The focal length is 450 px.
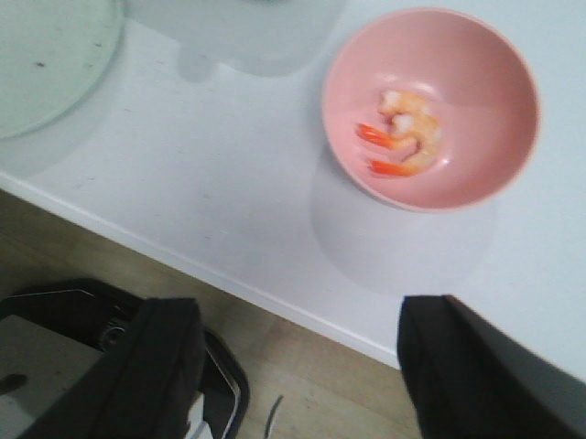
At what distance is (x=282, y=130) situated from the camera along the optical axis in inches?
12.98

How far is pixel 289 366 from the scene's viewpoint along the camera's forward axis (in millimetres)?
1060

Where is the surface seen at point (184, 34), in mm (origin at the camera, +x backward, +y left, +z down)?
(-337, 79, -130)

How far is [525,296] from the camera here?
1.043 ft

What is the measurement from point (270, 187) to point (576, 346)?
0.239m

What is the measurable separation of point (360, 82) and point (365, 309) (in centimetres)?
15.7

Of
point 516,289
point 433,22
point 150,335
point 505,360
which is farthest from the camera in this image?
point 516,289

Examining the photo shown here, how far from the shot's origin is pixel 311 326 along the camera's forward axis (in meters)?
0.305

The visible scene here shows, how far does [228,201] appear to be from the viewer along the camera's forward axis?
1.036ft

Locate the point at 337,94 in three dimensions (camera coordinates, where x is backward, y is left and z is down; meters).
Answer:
(-0.294, -0.031, -0.074)

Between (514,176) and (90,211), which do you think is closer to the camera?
(514,176)

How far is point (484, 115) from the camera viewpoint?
31.1cm

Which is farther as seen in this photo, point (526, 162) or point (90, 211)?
point (90, 211)

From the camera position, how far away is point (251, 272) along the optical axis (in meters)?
0.308

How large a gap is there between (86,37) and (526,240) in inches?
13.63

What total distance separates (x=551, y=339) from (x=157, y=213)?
0.934ft

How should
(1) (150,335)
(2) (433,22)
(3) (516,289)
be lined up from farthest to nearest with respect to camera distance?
(3) (516,289) > (2) (433,22) > (1) (150,335)

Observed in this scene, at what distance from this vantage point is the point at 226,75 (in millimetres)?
334

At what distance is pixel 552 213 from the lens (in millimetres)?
330

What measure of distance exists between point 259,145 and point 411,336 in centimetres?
24.0

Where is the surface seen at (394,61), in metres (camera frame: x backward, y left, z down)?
(-0.316, -0.072, -0.103)

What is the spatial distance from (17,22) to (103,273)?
0.829 metres
